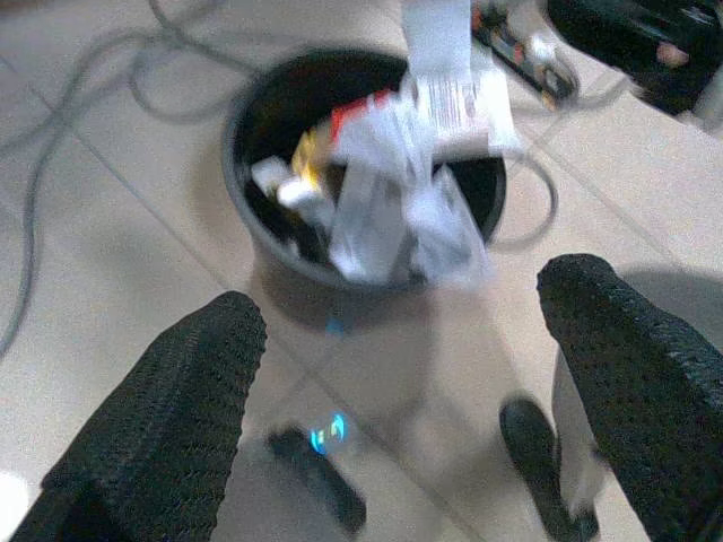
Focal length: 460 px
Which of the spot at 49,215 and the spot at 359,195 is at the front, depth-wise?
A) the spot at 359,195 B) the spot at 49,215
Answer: A
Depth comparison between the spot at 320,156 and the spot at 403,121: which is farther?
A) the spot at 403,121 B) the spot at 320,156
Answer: B
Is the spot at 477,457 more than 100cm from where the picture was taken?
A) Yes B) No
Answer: B
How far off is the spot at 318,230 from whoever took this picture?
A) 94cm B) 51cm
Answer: B
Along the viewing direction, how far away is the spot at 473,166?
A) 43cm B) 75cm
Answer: A
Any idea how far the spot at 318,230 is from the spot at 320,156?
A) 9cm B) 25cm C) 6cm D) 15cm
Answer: A
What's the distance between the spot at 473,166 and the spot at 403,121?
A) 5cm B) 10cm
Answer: B
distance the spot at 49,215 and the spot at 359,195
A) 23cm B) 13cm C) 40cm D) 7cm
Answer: C
